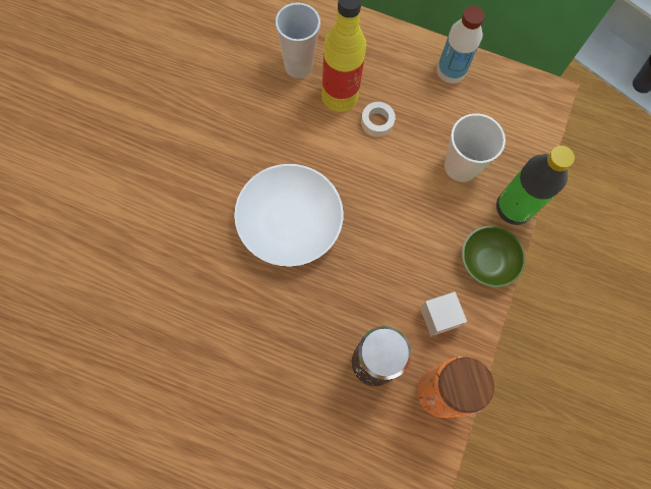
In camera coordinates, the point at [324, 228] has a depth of 91 cm.
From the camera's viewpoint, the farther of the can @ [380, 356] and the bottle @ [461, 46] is the bottle.
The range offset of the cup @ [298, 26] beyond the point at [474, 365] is 22 cm.
